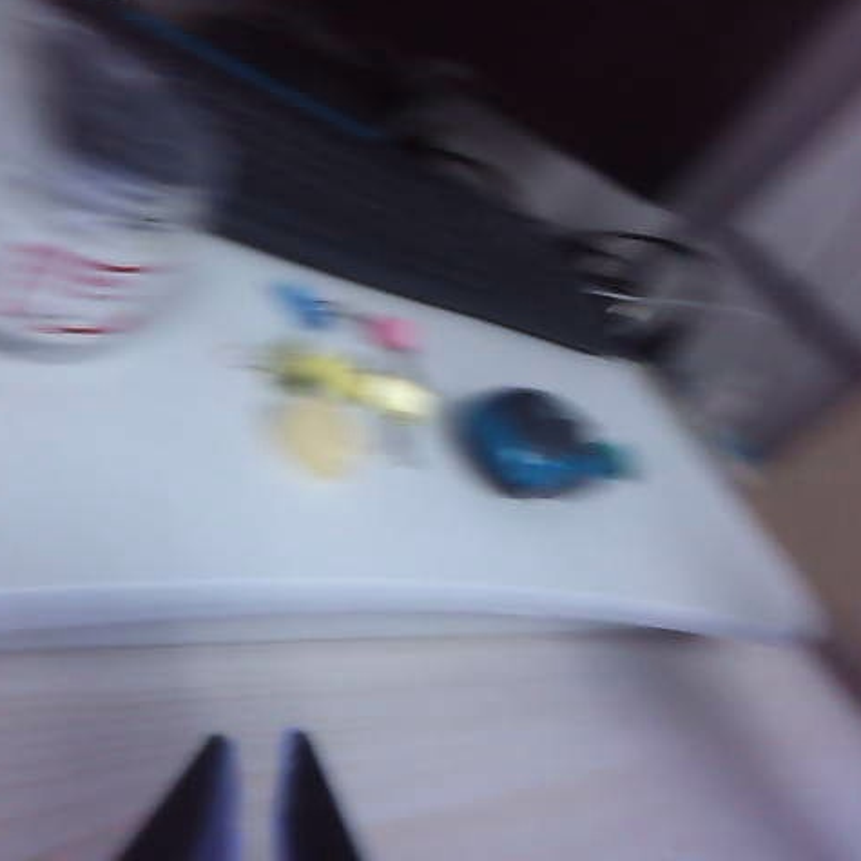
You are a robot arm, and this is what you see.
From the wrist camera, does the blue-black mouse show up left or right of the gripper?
To line up with the blue-black mouse, the gripper must shift right.
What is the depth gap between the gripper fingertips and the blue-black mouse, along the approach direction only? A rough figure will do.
Counting only the direction the gripper points, the blue-black mouse is ahead of the jaw tips by 26 centimeters.
